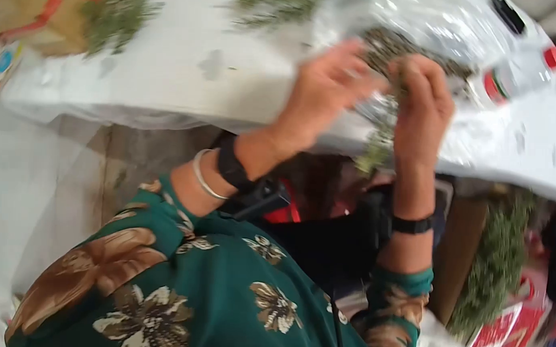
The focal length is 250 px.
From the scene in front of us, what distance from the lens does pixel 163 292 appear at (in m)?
0.155

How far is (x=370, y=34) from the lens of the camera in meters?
0.323

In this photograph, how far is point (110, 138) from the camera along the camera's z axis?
1.111 m

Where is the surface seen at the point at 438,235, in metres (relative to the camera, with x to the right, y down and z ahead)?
(0.597, 0.238, 0.754)

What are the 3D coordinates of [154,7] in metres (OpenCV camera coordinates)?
(-0.210, -0.284, 0.314)

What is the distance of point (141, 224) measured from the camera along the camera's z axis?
230 millimetres

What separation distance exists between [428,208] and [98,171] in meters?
1.427

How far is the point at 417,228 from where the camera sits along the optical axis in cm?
26.4

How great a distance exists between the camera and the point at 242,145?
0.854 ft

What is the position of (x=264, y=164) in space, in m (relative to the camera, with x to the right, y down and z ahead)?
(-0.015, -0.010, 0.272)

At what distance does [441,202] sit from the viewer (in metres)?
0.743

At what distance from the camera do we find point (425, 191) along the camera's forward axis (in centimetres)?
24.4

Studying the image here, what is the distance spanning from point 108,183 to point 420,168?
1.418m

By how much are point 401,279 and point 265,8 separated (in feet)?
1.495

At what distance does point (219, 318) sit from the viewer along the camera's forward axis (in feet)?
0.538
